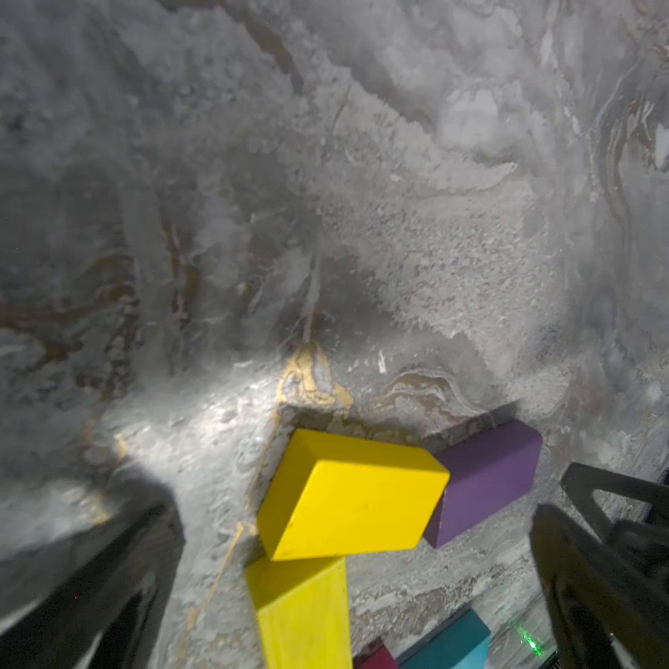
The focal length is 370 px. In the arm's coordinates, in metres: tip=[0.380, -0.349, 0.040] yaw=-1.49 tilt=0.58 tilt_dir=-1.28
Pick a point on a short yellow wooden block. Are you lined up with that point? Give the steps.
Short yellow wooden block: at (350, 497)
Where the gripper would land: (330, 495)
Gap right in the picture ~ 0.007 m
Gap up in the picture ~ -0.005 m
Picture right, in the arm's axes = (cos(yaw), sin(yaw)) = (cos(-1.49), sin(-1.49)) = (0.081, -0.997)
Picture up, in the arm's axes = (-sin(yaw), cos(yaw)) = (0.997, 0.081)
Move = gap right * picture right + gap up * picture up = 0.007 * (0.081, -0.997) + (-0.005) * (0.997, 0.081) = (-0.004, -0.007) m
New position = tip + move = (0.380, -0.349) + (-0.004, -0.007) = (0.376, -0.356) m
Length of the move = sqrt((-0.004)**2 + (-0.007)**2) = 0.008 m
Lined up (within 0.02 m)? 0.008 < 0.02, so yes
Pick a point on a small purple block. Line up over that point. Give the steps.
Small purple block: at (488, 481)
Where the gripper would land: (330, 495)
Gap right in the picture ~ 0.071 m
Gap up in the picture ~ -0.030 m (measured parallel to the ground, though from here the point appears above the landing spot)
Picture right, in the arm's axes = (cos(yaw), sin(yaw)) = (cos(-1.49), sin(-1.49)) = (0.081, -0.997)
Picture up, in the arm's axes = (-sin(yaw), cos(yaw)) = (0.997, 0.081)
Move = gap right * picture right + gap up * picture up = 0.071 * (0.081, -0.997) + (-0.030) * (0.997, 0.081) = (-0.024, -0.073) m
New position = tip + move = (0.380, -0.349) + (-0.024, -0.073) = (0.356, -0.422) m
Length of the move = sqrt((-0.024)**2 + (-0.073)**2) = 0.077 m
Lined up already (within 0.02 m)? 0.077 >= 0.02, so no
